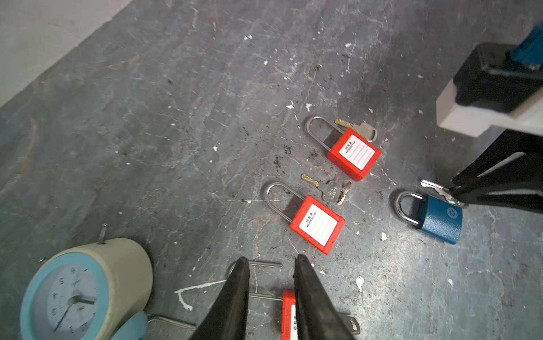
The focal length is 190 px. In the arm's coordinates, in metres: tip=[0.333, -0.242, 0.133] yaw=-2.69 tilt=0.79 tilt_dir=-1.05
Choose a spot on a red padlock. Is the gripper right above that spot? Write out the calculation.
Red padlock: pixel (317, 223)
Spot straight below the gripper: (277, 248)
Offset right in the picture ≈ 0.042 m
Offset up in the picture ≈ 0.023 m
Picture right, in the arm's axes = (cos(yaw), sin(yaw)) = (cos(-2.69), sin(-2.69)) = (-0.900, -0.436)
Picture up, in the arm's axes = (-sin(yaw), cos(yaw)) = (0.436, -0.900)
Move = offset right · picture right + offset up · picture up = 0.042 · (-0.900, -0.436) + 0.023 · (0.436, -0.900) = (-0.028, -0.039) m
Goal = tip + move = (0.333, -0.242) + (-0.028, -0.039) = (0.305, -0.281) m
Distance to move = √((-0.028)² + (-0.039)²) = 0.048 m
Lined up (within 0.02 m)? 0.048 ≥ 0.02, so no
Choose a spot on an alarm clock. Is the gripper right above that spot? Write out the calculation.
Alarm clock: pixel (87, 293)
Spot straight below the gripper: (277, 248)
Offset right in the picture ≈ -0.163 m
Offset up in the picture ≈ -0.030 m
Picture right, in the arm's axes = (cos(yaw), sin(yaw)) = (cos(-2.69), sin(-2.69)) = (-0.900, -0.436)
Picture up, in the arm's axes = (-sin(yaw), cos(yaw)) = (0.436, -0.900)
Move = offset right · picture right + offset up · picture up = -0.163 · (-0.900, -0.436) + (-0.030) · (0.436, -0.900) = (0.134, 0.098) m
Goal = tip + move = (0.333, -0.242) + (0.134, 0.098) = (0.467, -0.144) m
Distance to move = √(0.134² + 0.098²) = 0.166 m
Lined up (within 0.02 m)? 0.166 ≥ 0.02, so no
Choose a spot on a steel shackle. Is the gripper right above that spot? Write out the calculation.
Steel shackle: pixel (315, 117)
Spot straight below the gripper: (277, 248)
Offset right in the picture ≈ 0.053 m
Offset up in the picture ≈ 0.146 m
Picture right, in the arm's axes = (cos(yaw), sin(yaw)) = (cos(-2.69), sin(-2.69)) = (-0.900, -0.436)
Picture up, in the arm's axes = (-sin(yaw), cos(yaw)) = (0.436, -0.900)
Move = offset right · picture right + offset up · picture up = 0.053 · (-0.900, -0.436) + 0.146 · (0.436, -0.900) = (0.016, -0.155) m
Goal = tip + move = (0.333, -0.242) + (0.016, -0.155) = (0.349, -0.397) m
Distance to move = √(0.016² + (-0.155)²) = 0.156 m
Lined up (within 0.02 m)? 0.156 ≥ 0.02, so no
